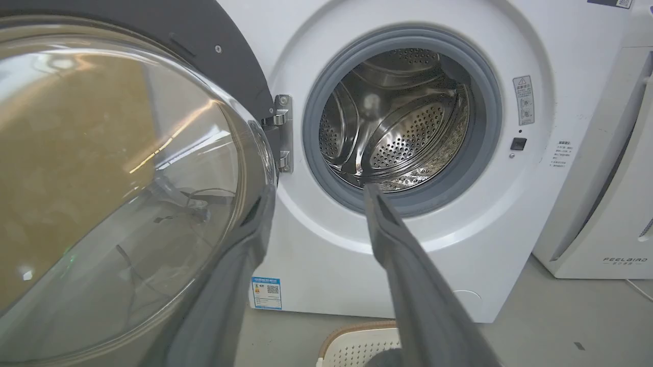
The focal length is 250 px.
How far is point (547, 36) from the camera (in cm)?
33.2
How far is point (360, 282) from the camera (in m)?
0.55
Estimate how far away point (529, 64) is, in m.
0.36
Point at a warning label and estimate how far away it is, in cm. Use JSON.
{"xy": [522, 84], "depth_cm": 37.6}
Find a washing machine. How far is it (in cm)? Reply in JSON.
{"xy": [422, 110], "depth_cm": 73.7}
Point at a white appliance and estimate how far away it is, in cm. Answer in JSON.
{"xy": [593, 245], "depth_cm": 66.0}
